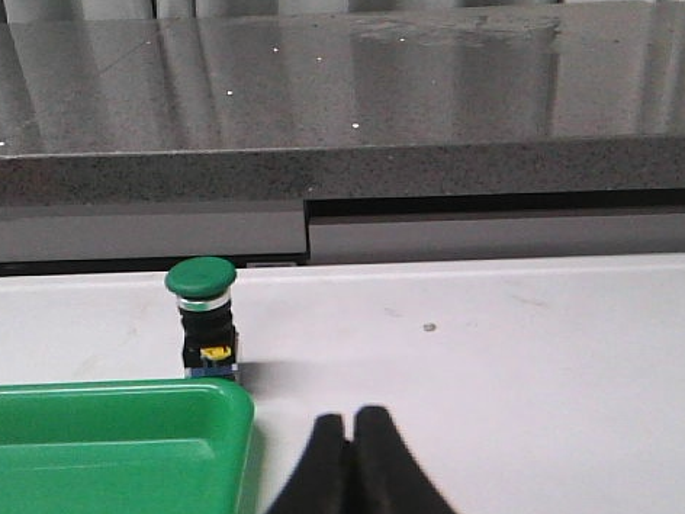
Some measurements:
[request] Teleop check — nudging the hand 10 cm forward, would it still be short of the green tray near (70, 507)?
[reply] yes
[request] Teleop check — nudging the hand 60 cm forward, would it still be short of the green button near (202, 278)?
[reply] no
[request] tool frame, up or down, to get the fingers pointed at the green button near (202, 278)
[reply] down
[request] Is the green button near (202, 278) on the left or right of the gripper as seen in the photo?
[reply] left
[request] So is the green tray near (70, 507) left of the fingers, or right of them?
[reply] left
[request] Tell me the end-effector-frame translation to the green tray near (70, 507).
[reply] 13.7 cm left, then 15.9 cm down, then 18.7 cm forward
